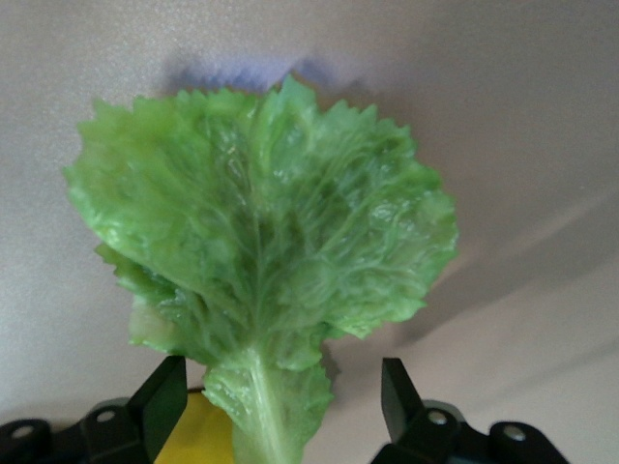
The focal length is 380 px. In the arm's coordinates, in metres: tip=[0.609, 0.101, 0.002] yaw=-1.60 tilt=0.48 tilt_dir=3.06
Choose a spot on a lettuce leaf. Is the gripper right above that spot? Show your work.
Lettuce leaf: pixel (261, 261)
Spot straight below the gripper: (287, 369)
Offset right in the picture ≈ -0.004 m
Offset up in the picture ≈ 0.071 m
Picture right, in the arm's axes = (cos(yaw), sin(yaw)) = (cos(-1.60), sin(-1.60)) = (-0.029, -1.000)
Picture up, in the arm's axes = (-sin(yaw), cos(yaw)) = (1.000, -0.029)
Move = offset right × picture right + offset up × picture up = -0.004 × (-0.029, -1.000) + 0.071 × (1.000, -0.029) = (0.071, 0.002) m
New position = tip + move = (0.609, 0.101) + (0.071, 0.002) = (0.680, 0.103) m
Distance to move = √(0.071² + 0.002²) = 0.071 m
Lined up (within 0.02 m)? 0.071 ≥ 0.02, so no
